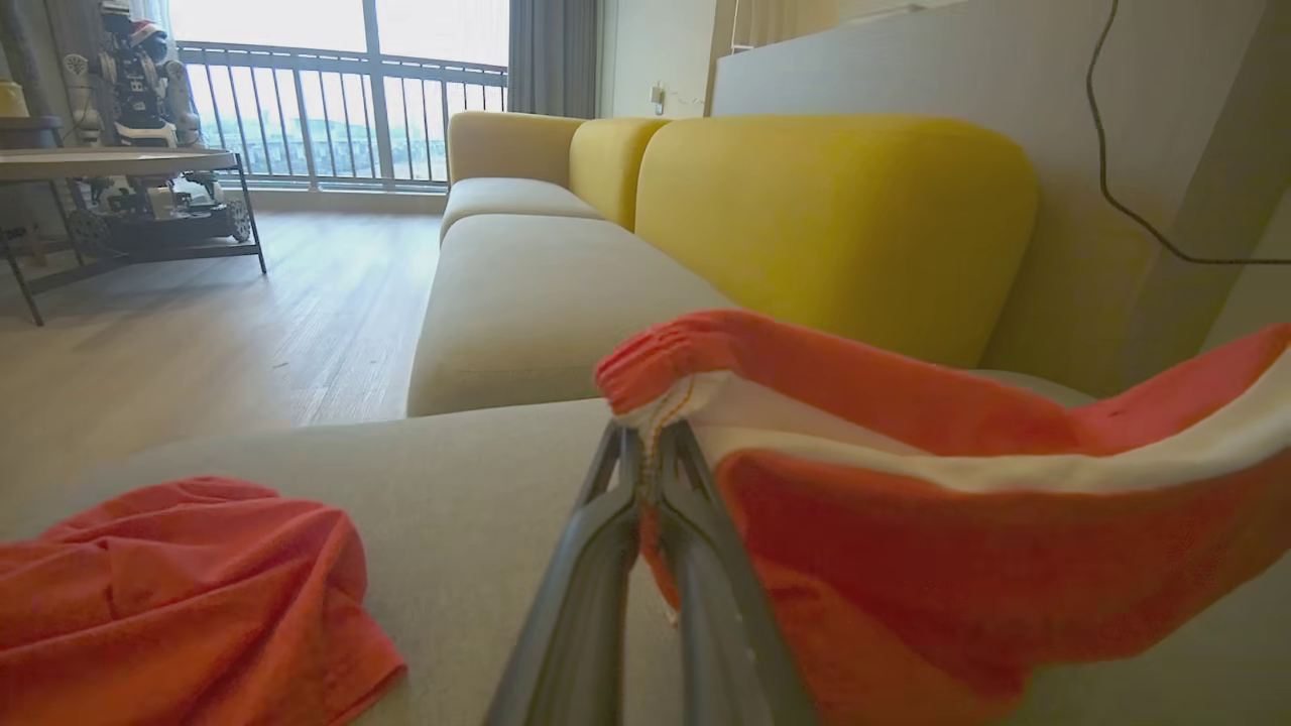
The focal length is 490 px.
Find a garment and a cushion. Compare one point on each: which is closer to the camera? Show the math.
Garment: at (186, 618), depth ~ 18.8 cm
Cushion: at (553, 283), depth ~ 86.9 cm
Compare the depths: 18.8 < 86.9
Closer: garment
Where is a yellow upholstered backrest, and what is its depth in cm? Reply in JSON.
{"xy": [849, 220], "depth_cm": 72.3}
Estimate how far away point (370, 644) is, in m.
0.22
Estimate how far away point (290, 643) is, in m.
0.19
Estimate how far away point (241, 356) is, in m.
1.33
